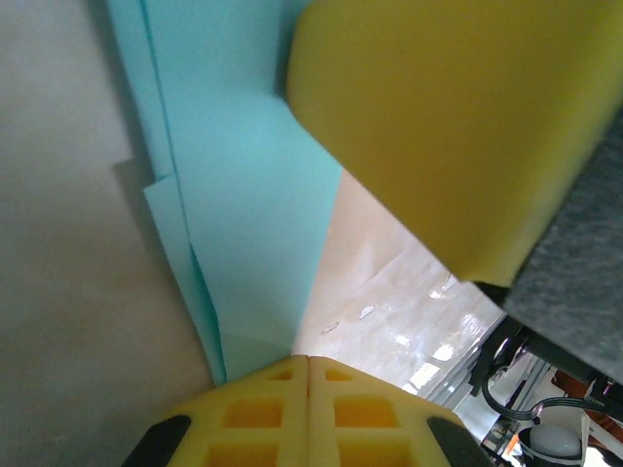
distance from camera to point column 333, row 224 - 0.08 metres.
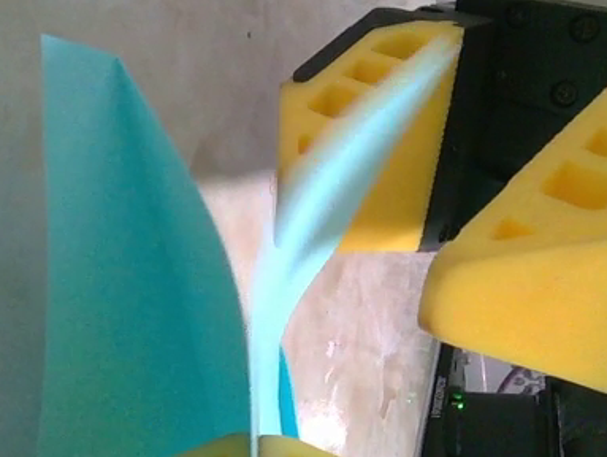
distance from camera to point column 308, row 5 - 0.23 metres.
